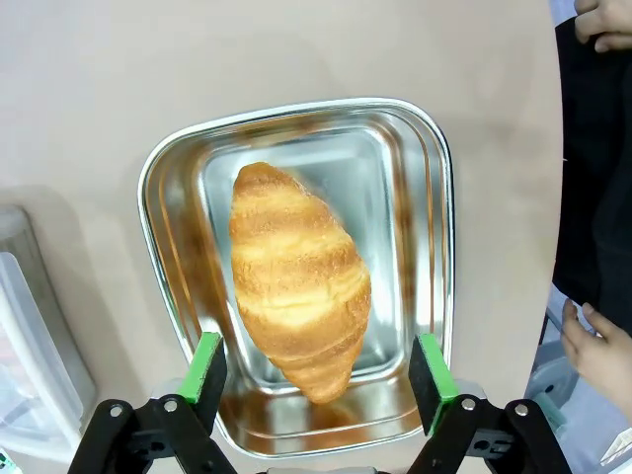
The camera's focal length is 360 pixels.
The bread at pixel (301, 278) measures 6 centimetres across.
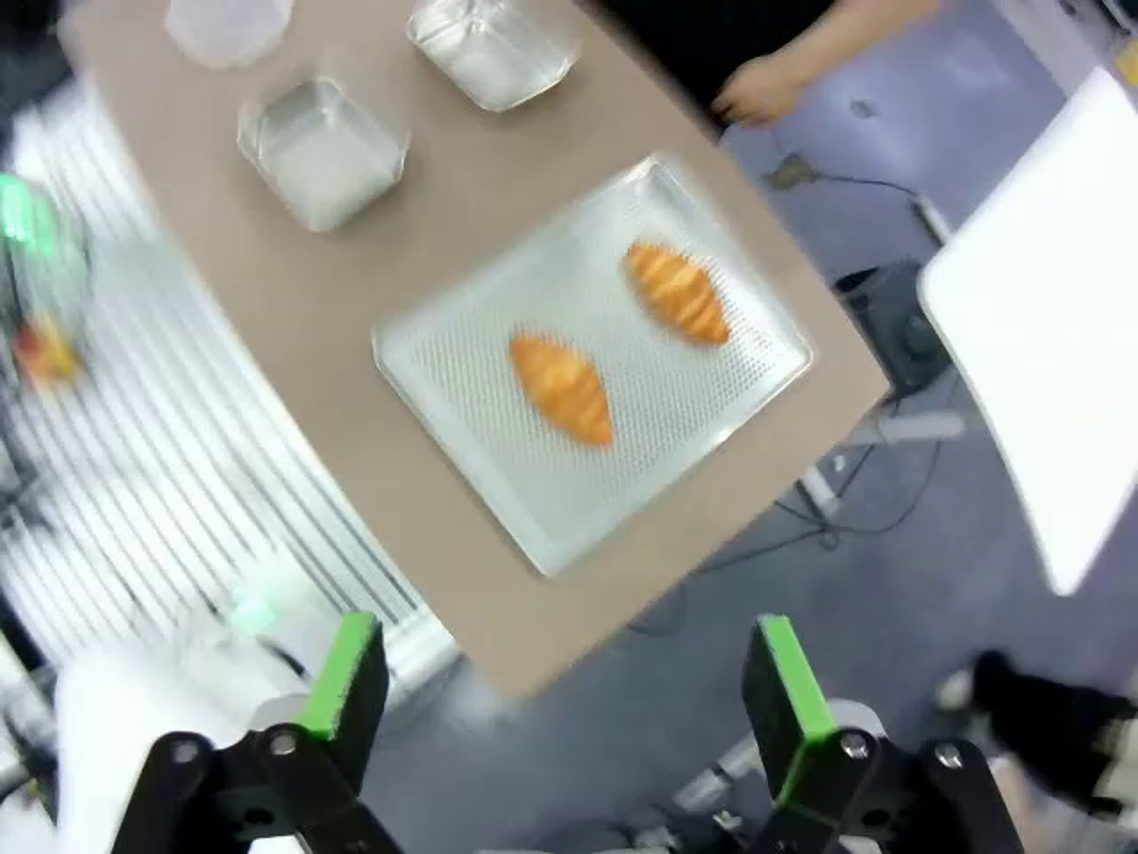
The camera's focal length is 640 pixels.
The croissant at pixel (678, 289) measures 7 centimetres across.
